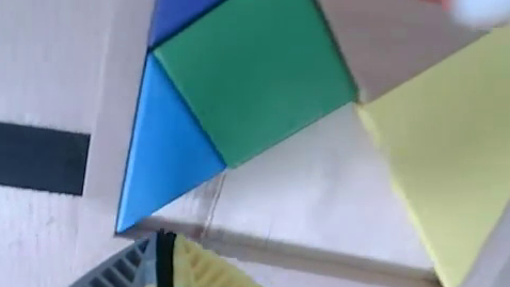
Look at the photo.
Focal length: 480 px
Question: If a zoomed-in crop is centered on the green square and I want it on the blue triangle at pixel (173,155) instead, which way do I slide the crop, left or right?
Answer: left

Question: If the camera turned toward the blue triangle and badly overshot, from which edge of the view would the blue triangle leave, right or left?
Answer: right

